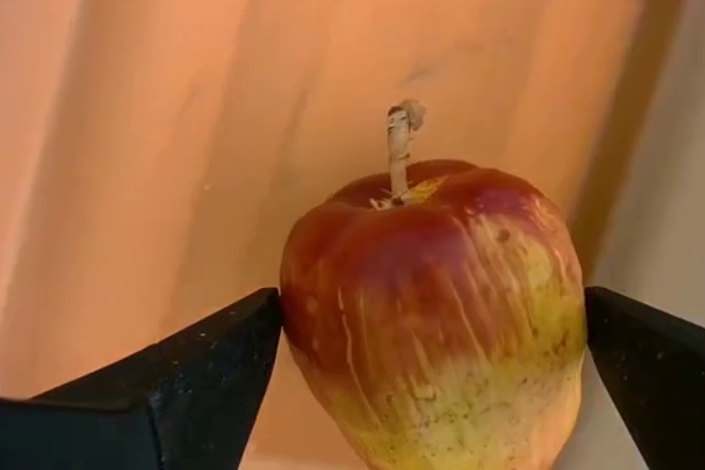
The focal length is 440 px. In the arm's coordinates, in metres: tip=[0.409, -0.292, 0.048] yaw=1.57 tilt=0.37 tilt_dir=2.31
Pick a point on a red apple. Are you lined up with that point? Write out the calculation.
Red apple: at (432, 310)
Where the gripper would land: (437, 303)
Offset right in the image ≈ -0.011 m
Offset up in the image ≈ 0.006 m
Image right, in the arm's axes = (cos(yaw), sin(yaw)) = (cos(1.57), sin(1.57)) = (0.001, 1.000)
Image up, in the arm's axes = (-sin(yaw), cos(yaw)) = (-1.000, 0.001)
Move = offset right × image right + offset up × image up = -0.011 × (0.001, 1.000) + 0.006 × (-1.000, 0.001) = (-0.006, -0.011) m
Target = tip + move = (0.409, -0.292) + (-0.006, -0.011) = (0.403, -0.303) m
Distance to move = √((-0.006)² + (-0.011)²) = 0.013 m
Lined up (within 0.02 m)? 0.013 < 0.02, so yes
